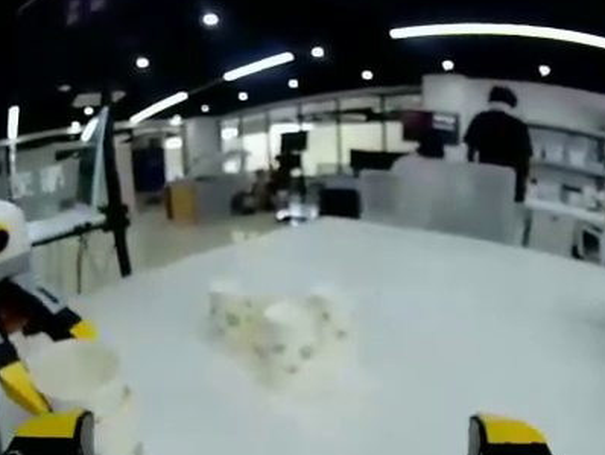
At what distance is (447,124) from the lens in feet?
9.154

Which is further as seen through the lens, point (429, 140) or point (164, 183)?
point (164, 183)

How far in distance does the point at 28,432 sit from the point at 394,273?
2.190ft

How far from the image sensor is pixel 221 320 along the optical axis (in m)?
0.374

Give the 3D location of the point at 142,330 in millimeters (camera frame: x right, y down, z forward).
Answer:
(-244, 152, 428)

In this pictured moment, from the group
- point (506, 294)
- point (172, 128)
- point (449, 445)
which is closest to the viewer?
point (449, 445)

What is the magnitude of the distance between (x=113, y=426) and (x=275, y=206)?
18.730 ft

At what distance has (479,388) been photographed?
28.7cm

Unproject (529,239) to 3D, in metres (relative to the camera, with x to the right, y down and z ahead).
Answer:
(1.892, 0.022, 2.200)

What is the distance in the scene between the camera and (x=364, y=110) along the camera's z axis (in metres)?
5.532

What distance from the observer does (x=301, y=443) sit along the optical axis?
9.22 inches

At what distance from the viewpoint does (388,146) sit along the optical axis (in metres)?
5.461

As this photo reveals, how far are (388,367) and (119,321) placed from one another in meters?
0.420

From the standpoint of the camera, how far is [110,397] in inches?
5.94

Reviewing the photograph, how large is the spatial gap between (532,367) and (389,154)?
205.12 inches

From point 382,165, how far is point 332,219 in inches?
168.96

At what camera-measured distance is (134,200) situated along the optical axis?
5.430 meters

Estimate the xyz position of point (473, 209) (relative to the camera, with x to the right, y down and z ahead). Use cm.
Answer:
(59.1, -8.1, 100.7)

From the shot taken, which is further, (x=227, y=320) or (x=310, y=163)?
(x=310, y=163)

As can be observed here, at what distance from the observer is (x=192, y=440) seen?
0.755 ft

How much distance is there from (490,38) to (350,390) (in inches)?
188.30

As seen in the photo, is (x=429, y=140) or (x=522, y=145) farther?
(x=429, y=140)

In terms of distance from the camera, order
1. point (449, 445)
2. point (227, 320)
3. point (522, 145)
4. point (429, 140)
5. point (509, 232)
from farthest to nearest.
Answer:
point (429, 140) > point (522, 145) > point (509, 232) > point (227, 320) > point (449, 445)
